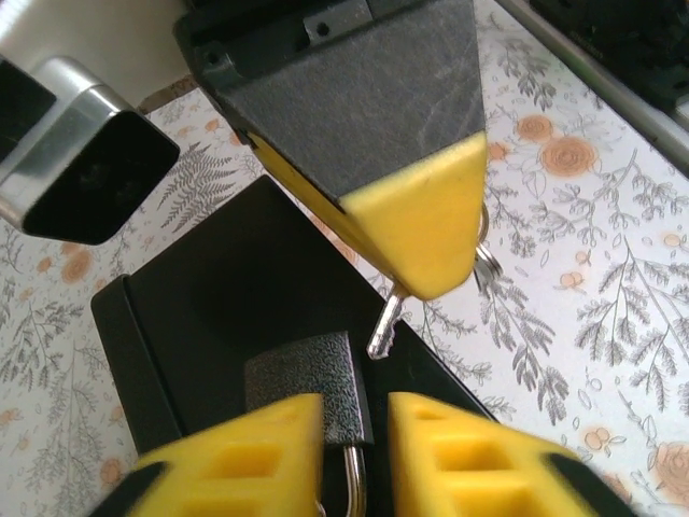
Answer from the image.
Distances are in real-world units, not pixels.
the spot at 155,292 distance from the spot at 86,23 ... 0.10 metres
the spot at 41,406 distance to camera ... 0.38 metres
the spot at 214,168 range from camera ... 0.46 metres
